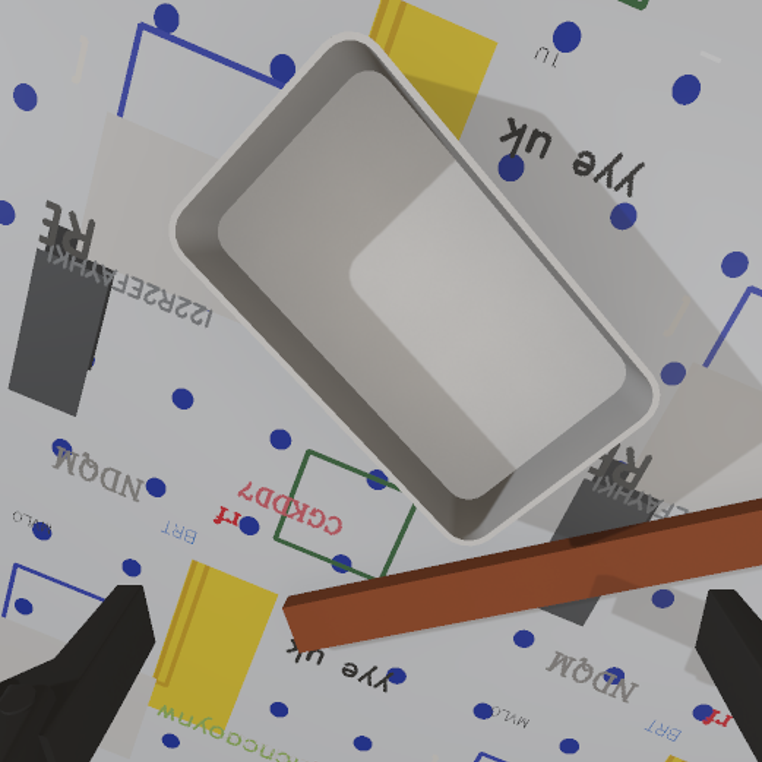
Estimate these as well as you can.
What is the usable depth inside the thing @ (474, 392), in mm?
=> 26 mm
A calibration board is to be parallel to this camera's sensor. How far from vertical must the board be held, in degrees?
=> 74°
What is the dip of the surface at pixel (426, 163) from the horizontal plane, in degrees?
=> 0°
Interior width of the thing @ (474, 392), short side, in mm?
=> 63 mm
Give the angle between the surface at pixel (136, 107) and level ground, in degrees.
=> 0°
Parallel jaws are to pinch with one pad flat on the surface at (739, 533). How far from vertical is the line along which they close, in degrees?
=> 0°
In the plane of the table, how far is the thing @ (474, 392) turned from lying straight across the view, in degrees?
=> 47°
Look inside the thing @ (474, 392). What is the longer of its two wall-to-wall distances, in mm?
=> 110 mm
